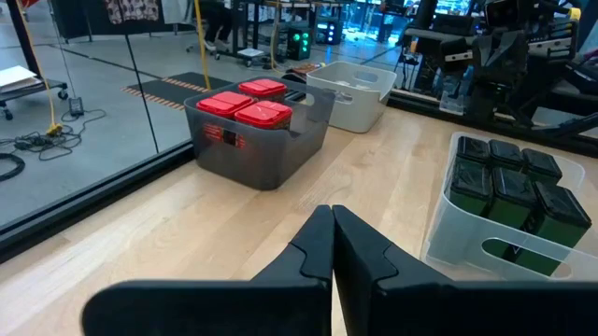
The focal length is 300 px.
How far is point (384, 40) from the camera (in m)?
4.05
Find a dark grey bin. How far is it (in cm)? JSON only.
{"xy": [263, 163], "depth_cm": 34.0}
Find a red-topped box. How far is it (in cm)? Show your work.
Location: (264, 89)
Endpoints: (238, 87), (286, 91)
Size in pixels = √((286 − 238)² + (91 − 87)²) = 48 px
True size ≈ 7.2 cm
Depth = focal length × true size ÷ size in pixels = 300 × 7.2 ÷ 48 = 45.0 cm
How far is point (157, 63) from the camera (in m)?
3.84
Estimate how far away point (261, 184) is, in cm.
35.5
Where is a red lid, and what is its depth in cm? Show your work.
Location: (258, 116)
Endpoints: (234, 115), (290, 115)
Size in pixels = 290 − 234 = 56 px
True size ≈ 6.4 cm
Depth = focal length × true size ÷ size in pixels = 300 × 6.4 ÷ 56 = 34.3 cm
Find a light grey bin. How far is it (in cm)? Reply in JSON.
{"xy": [360, 115], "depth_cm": 52.7}
